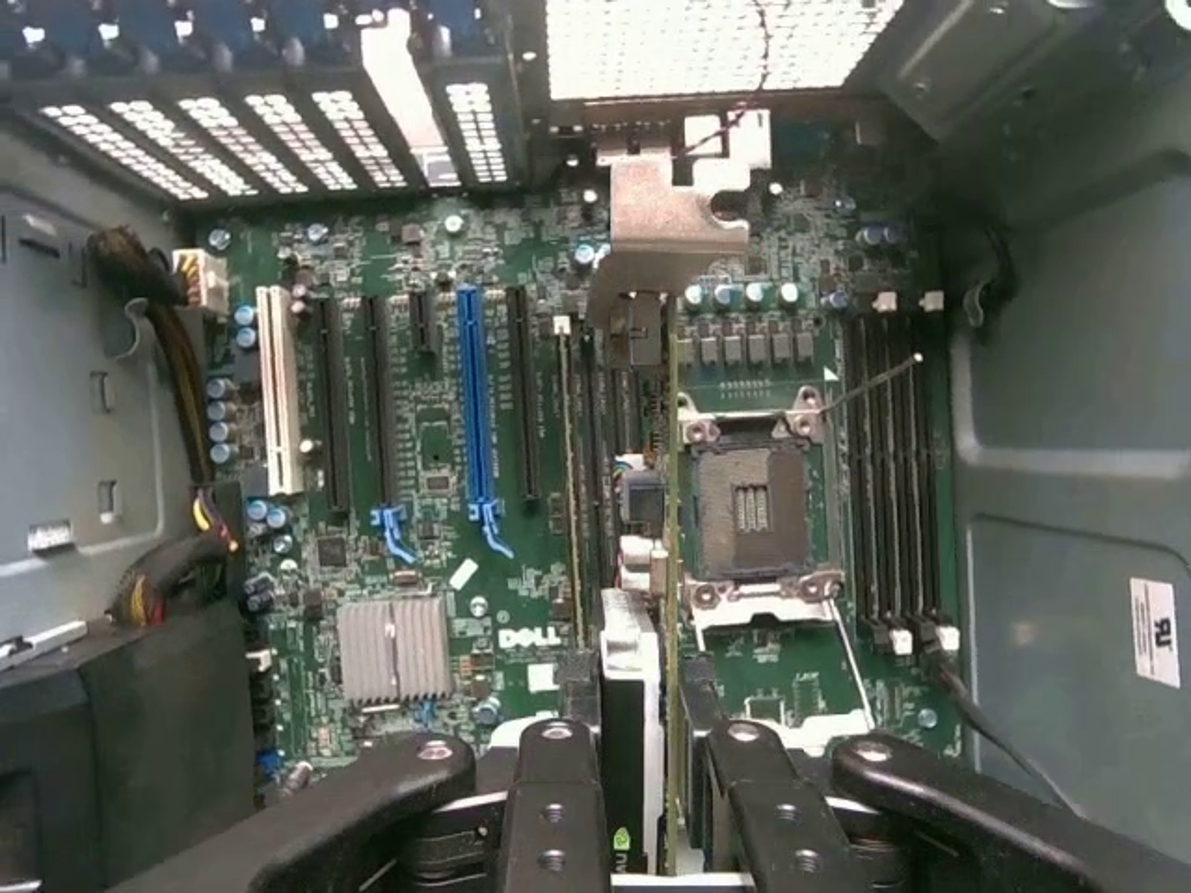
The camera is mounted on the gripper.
[INFO] the square CPU socket at pixel x=750, y=488 z distance from camera: 32 cm
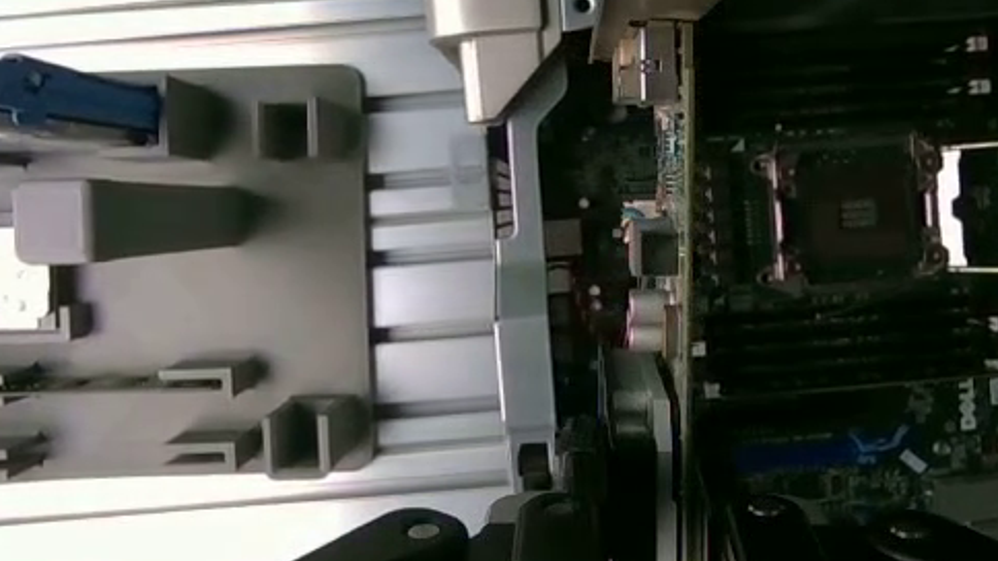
[INFO] the square CPU socket at pixel x=854, y=201 z distance from camera: 40 cm
